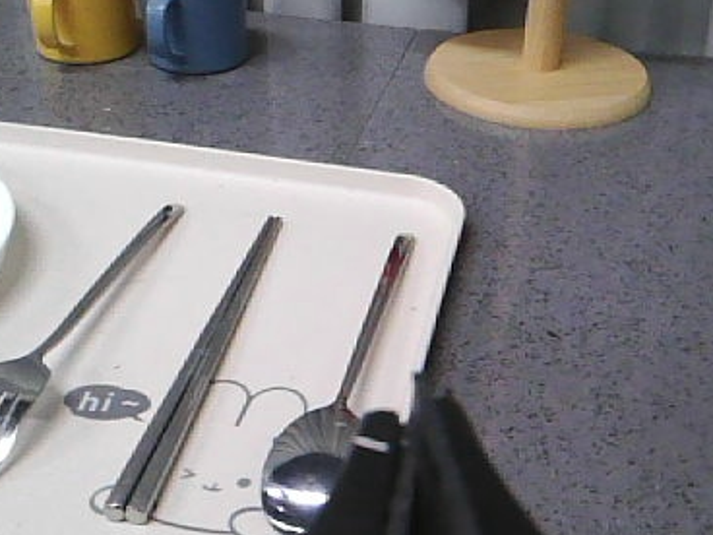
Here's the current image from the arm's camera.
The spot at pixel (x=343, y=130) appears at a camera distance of 55.3 centimetres.
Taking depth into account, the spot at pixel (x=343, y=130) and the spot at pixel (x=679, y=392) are 26.1 centimetres apart.
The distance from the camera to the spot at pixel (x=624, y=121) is 57.3 centimetres.
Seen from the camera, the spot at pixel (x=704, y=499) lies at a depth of 32.4 centimetres.
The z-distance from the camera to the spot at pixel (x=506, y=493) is 9.3 centimetres.
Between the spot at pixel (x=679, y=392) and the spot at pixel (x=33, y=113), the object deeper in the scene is the spot at pixel (x=33, y=113).
